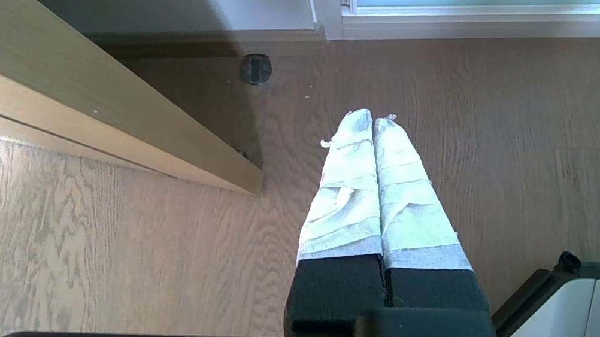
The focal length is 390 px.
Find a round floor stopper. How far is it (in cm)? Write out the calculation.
Position in the image: (255, 69)
Edges: (239, 69), (272, 69)
Span in pixels = 272 - 239 = 33 px
Physical span ≈ 6.4 cm
Distance = focal length * physical span / span in pixels = 390 * 6.4 / 33 = 75.6 cm
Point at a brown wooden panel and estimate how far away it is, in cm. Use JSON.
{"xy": [67, 83], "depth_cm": 22.9}
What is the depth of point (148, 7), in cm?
63.3
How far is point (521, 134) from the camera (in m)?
0.711
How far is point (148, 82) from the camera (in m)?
0.771
